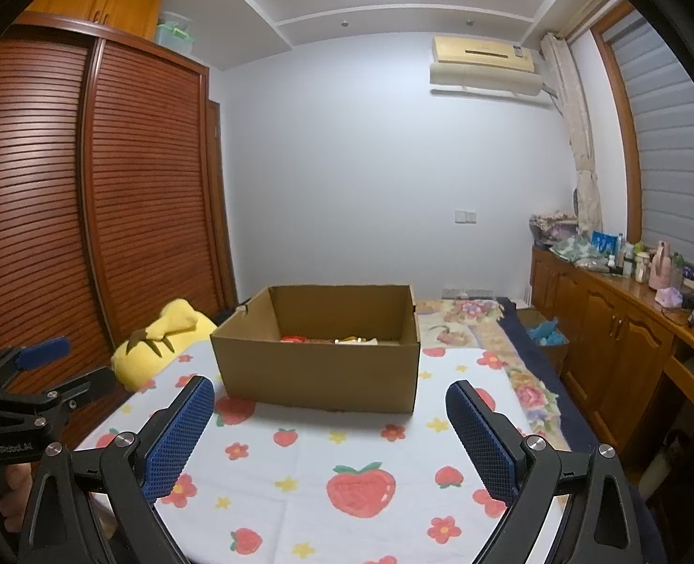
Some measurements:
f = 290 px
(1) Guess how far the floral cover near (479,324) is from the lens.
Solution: 127.0 cm
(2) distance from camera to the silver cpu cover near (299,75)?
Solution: I can't find the silver cpu cover in this picture.
